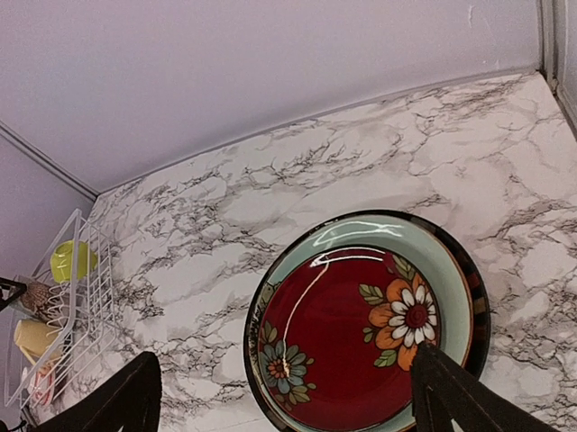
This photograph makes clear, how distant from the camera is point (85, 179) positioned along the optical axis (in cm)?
85.0

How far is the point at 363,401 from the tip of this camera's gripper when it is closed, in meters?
0.149

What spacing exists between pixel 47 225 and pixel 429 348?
102.7 centimetres

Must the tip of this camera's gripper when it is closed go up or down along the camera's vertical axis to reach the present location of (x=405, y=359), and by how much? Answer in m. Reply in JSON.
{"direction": "down", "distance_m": 0.056}

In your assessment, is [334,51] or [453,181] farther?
[334,51]

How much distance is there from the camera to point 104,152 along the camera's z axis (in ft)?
2.307

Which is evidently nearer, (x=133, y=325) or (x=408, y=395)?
(x=408, y=395)

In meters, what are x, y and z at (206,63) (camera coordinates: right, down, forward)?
(-0.115, -0.234, 0.437)

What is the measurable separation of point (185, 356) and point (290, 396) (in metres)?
0.197

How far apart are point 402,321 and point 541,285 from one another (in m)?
0.134

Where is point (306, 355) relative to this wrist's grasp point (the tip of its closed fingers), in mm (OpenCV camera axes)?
(20, 69, 154)

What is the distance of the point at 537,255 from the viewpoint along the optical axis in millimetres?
211

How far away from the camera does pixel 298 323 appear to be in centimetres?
26.5

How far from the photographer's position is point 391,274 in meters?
0.241

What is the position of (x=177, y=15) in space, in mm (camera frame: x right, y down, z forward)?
(-148, -282, 364)

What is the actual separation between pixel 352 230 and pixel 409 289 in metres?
0.080

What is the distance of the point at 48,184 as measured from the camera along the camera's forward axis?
31.05 inches

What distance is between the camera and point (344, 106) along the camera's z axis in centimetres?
44.5

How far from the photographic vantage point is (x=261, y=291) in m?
0.303

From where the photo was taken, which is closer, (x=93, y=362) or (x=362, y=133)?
(x=362, y=133)

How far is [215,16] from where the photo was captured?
363mm

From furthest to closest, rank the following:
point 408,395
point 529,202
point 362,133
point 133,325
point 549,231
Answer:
point 133,325
point 362,133
point 529,202
point 549,231
point 408,395

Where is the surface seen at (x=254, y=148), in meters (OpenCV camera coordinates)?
(-0.044, -0.111, 0.516)

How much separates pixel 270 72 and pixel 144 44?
0.693 ft

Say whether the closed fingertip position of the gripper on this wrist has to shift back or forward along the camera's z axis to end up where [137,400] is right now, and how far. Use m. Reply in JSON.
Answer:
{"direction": "back", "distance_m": 0.018}

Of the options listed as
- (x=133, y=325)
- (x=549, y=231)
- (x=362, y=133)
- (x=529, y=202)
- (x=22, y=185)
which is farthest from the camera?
(x=22, y=185)

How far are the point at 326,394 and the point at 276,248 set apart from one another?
19.6 centimetres
